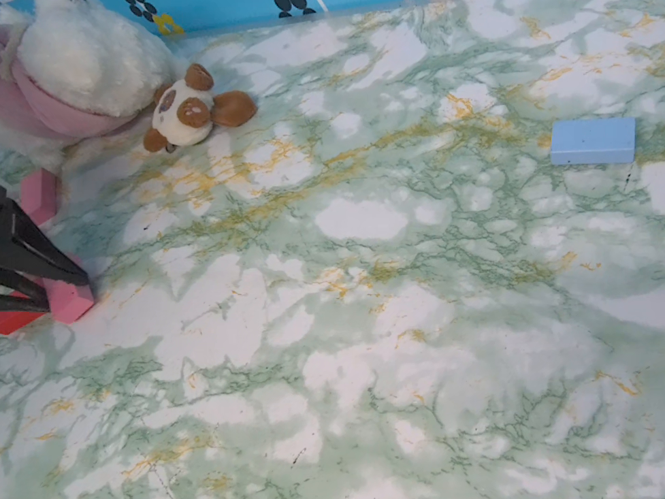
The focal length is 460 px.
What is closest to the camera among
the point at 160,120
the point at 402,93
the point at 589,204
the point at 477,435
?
the point at 477,435

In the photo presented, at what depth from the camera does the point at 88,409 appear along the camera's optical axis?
41.9cm

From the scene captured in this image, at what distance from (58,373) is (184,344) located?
0.122m

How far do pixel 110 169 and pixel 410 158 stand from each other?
1.133 feet

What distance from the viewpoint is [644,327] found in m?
0.240

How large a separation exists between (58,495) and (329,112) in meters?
0.362

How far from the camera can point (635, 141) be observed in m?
0.292

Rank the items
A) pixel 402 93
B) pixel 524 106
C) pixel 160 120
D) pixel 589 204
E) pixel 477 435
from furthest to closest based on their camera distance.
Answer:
pixel 160 120, pixel 402 93, pixel 524 106, pixel 589 204, pixel 477 435

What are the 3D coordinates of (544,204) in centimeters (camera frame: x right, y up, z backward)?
(15.6, 3.2, -31.3)

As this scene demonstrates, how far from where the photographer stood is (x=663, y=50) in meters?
0.328

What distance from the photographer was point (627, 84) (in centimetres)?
32.9

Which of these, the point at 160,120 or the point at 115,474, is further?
the point at 160,120

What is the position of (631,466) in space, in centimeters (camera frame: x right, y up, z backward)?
(16.3, -11.1, -21.0)

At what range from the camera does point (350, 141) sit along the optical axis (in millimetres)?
437

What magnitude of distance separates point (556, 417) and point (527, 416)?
0.017 m

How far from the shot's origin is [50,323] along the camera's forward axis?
493 millimetres

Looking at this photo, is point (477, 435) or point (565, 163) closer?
point (477, 435)

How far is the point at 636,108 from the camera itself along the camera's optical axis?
1.032 feet

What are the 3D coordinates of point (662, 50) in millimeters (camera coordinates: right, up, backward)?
(264, 153, -328)

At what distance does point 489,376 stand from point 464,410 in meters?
0.026

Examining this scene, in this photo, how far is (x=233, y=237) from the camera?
444 mm

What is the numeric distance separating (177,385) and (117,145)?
308 millimetres

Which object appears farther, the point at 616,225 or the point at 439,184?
the point at 439,184
